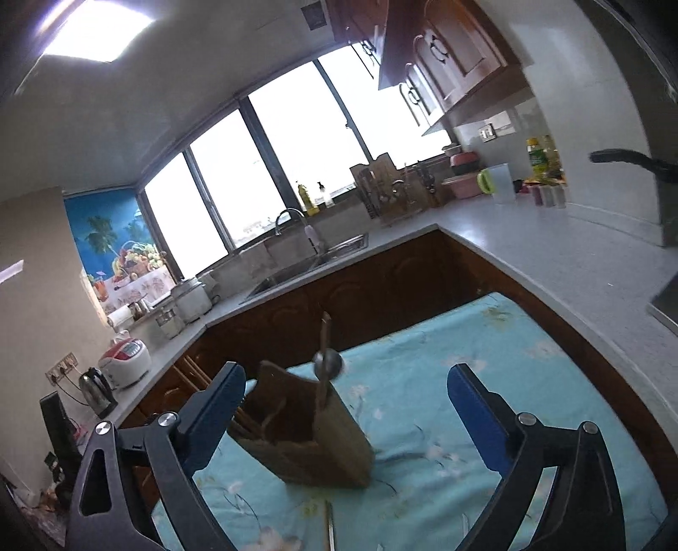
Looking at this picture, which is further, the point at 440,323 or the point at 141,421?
the point at 141,421

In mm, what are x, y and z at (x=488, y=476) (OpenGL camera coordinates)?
(159, -205, -201)

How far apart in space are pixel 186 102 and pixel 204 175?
0.693 meters

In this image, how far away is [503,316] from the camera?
42.9cm

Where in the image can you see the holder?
[309, 437]

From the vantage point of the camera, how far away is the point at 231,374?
0.097 meters

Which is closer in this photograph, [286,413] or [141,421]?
[286,413]

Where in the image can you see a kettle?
(95,388)

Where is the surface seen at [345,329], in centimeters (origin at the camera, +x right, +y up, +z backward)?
(0.5, -19.9, -135.3)

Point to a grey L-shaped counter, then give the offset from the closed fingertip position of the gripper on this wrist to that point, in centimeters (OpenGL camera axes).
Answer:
(530,237), offset (47.5, 17.3, -40.8)

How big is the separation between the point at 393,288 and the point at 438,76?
1.030 metres

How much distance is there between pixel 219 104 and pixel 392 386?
2.300m

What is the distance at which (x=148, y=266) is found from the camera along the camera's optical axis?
1.813 meters

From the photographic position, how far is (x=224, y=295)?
1968 millimetres

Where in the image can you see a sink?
(305, 263)

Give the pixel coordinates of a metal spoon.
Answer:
[327, 363]

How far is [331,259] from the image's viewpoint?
141.3 cm

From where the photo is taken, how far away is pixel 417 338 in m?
0.505

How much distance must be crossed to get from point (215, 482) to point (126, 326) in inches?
62.66

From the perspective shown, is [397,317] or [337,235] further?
[337,235]

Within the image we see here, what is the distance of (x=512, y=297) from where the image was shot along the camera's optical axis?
525 mm

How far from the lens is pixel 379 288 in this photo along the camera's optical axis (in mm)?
1254
